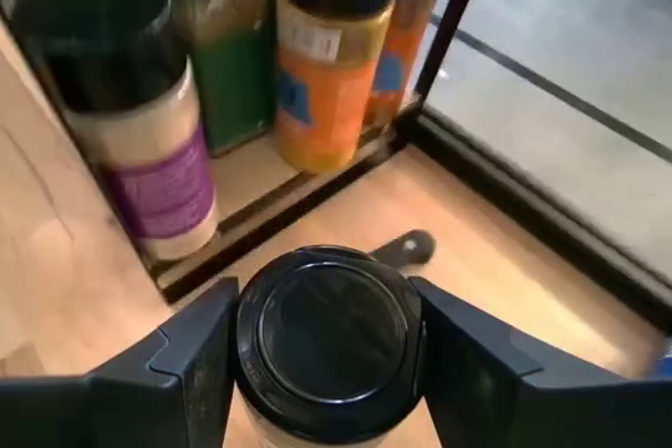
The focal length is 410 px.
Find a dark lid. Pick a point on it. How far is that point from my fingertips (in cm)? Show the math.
Where the fingertips would meet: pixel (326, 294), depth: about 10.9 cm
Dark lid: pixel (107, 50), depth: about 10.3 cm
Forward = object depth - fingertip depth = 10.3 - 10.9 = -0.6 cm
Right of the fingertips: about -5.7 cm
Down from the fingertips: about -6.3 cm
Straight-line distance = sqrt(forward^2 + right^2 + down^2) = sqrt((-0.6)^2 + (-5.7)^2 + (-6.3)^2) = 8.5 cm
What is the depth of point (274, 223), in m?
0.25
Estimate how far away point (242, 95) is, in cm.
20.0
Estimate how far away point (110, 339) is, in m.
0.22
